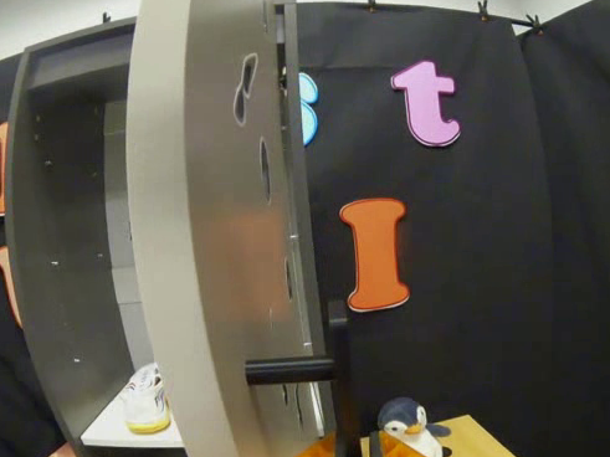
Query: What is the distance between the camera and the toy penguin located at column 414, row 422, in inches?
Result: Roughly 25.2 inches.
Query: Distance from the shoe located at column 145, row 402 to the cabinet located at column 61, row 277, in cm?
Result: Best guess: 22.8 centimetres.
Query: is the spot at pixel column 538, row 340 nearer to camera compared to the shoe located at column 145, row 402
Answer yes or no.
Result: No.
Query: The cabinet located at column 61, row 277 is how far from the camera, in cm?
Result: Somewhere near 49.7 centimetres.
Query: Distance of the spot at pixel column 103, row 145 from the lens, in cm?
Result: 65.6 centimetres or so.
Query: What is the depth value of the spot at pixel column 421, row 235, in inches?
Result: Roughly 35.8 inches from the viewpoint.
